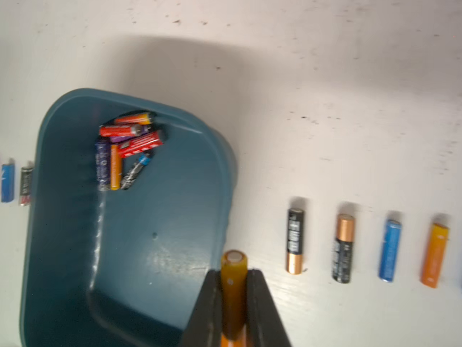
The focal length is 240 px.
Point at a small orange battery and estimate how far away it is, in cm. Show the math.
Position in the image: (439, 231)
Endpoints: (428, 286), (441, 225)
Apparent size = sqrt((441 - 428)^2 + (286 - 225)^2) = 62 px
True size ≈ 4.4 cm
Depth = focal length * true size / apparent size = 240 * 4.4 / 62 = 17.0 cm
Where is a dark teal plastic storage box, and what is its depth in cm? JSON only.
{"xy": [123, 252], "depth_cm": 25.1}
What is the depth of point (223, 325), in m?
0.084
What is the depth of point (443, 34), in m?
0.174
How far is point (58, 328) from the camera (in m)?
0.239
